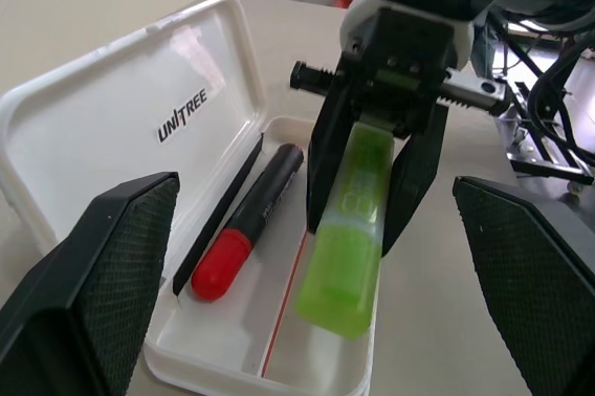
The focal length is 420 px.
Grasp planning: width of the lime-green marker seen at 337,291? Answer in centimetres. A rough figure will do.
About 2 cm

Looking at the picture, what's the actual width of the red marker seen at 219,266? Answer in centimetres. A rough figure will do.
About 2 cm

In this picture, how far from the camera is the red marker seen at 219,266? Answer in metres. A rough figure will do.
About 0.20 m

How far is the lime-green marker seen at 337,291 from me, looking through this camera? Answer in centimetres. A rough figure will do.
About 13 cm

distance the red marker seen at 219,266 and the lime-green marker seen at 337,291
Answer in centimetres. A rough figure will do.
About 8 cm

